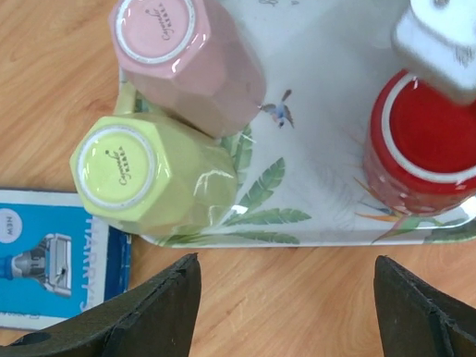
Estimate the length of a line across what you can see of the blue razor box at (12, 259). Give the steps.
Real size ≈ 11.3 cm
Opposite edges: (10, 328), (16, 189)
Size in pixels = √((16 - 10)² + (328 - 189)²) = 139 px
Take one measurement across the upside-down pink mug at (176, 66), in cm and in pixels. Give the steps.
Real size ≈ 7.1 cm
Opposite edges: (142, 95), (233, 21)
Size in pixels = √((233 - 142)² + (95 - 21)²) = 117 px
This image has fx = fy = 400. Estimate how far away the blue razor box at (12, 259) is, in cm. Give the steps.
Depth = focal length × real size / size in pixels = 400 × 11.3 / 139 = 32.5 cm
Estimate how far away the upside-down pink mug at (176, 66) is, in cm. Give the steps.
Depth = focal length × real size / size in pixels = 400 × 7.1 / 117 = 24.3 cm
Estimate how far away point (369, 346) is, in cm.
32.0
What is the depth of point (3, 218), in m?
0.325
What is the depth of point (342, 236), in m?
0.319
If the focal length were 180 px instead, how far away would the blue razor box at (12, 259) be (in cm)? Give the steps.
Depth = focal length × real size / size in pixels = 180 × 11.3 / 139 = 14.6 cm
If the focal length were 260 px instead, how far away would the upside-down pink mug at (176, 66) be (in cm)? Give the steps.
Depth = focal length × real size / size in pixels = 260 × 7.1 / 117 = 15.8 cm
